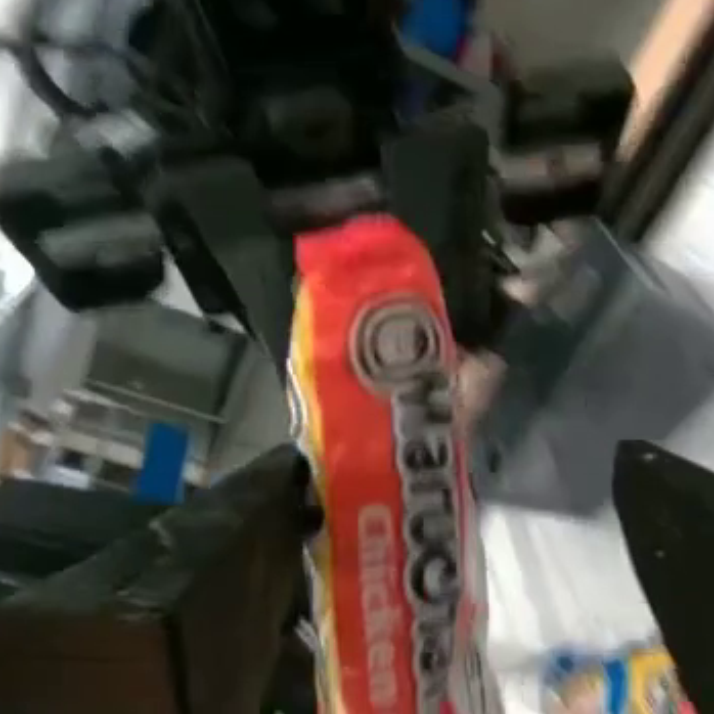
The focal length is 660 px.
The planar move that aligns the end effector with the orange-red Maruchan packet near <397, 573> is 1 centimetre to the left and 1 centimetre down.
